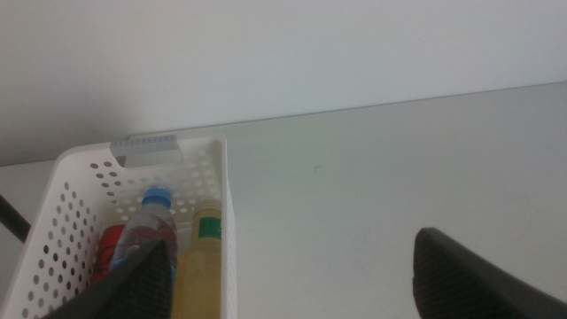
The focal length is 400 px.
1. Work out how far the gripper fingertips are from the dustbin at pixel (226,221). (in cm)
26.0
